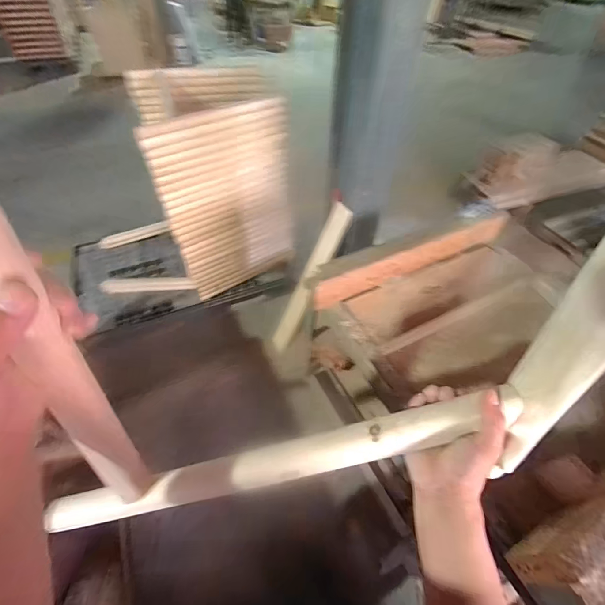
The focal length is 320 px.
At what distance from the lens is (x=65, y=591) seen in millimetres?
1033

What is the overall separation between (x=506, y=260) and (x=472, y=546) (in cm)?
107.2

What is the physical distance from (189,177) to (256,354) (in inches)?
35.66

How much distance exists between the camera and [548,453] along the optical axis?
0.692 metres

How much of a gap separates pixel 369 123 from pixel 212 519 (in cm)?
161.8

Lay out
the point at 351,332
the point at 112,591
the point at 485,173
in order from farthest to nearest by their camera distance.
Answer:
the point at 485,173
the point at 112,591
the point at 351,332

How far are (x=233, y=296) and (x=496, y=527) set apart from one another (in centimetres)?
146.5

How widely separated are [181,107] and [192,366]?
118.4 centimetres

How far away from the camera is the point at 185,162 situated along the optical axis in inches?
48.86

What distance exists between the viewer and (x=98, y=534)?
44.90 inches

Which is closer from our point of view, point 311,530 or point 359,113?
point 359,113

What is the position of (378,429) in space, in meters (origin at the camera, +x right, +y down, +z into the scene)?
(0.090, 0.150, 0.376)

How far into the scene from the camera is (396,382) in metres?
0.860

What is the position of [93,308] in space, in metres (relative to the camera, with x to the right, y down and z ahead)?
(-1.055, 0.028, 1.605)

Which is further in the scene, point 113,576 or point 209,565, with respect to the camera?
point 209,565

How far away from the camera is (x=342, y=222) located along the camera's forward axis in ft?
4.316

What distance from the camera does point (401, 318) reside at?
3.129ft

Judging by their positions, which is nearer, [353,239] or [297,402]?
[353,239]

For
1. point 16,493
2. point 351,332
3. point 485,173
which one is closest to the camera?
point 16,493

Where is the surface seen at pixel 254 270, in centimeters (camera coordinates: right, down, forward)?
(-26.6, -18.0, 176.7)

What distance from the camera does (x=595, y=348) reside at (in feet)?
0.957

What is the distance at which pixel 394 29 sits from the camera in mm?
811

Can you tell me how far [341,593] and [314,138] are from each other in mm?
2497
